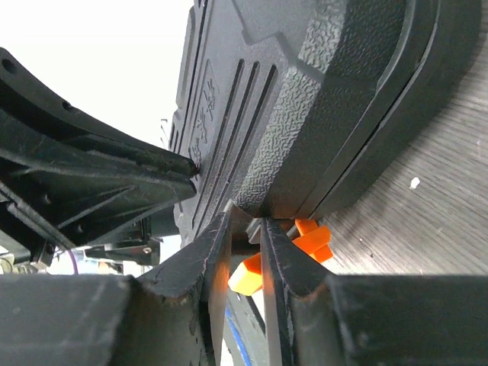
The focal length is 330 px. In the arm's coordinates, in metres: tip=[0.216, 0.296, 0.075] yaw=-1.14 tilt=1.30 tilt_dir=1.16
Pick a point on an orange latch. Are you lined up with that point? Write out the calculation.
Orange latch: at (245, 280)
Spot straight below the gripper: (304, 217)
Gap right in the image ≈ -0.010 m
Gap up in the image ≈ -0.032 m
Image right, in the arm's axes = (cos(yaw), sin(yaw)) = (cos(-1.14), sin(-1.14)) = (0.418, -0.909)
Image up, in the arm's axes = (-sin(yaw), cos(yaw)) = (0.909, 0.418)
Move = gap right · image right + gap up · image up = -0.010 · (0.418, -0.909) + (-0.032) · (0.909, 0.418) = (-0.033, -0.004) m
Goal = tip + move = (0.216, 0.296) + (-0.033, -0.004) = (0.183, 0.292) m
Length of the move = √((-0.033)² + (-0.004)²) = 0.033 m
Lined up (within 0.02 m)? 0.033 ≥ 0.02, so no
